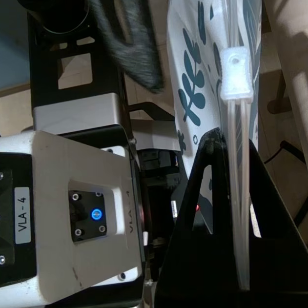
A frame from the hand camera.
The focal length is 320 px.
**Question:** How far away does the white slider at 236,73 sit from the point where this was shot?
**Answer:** 6.4 centimeters

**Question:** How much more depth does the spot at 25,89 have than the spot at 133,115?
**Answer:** 45.9 centimeters

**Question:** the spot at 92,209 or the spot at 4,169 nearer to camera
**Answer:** the spot at 4,169

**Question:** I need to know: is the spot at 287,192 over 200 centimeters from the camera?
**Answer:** nope

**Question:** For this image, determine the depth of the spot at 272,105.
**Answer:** 101.3 centimeters

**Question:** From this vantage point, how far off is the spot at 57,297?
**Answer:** 26.3 centimeters

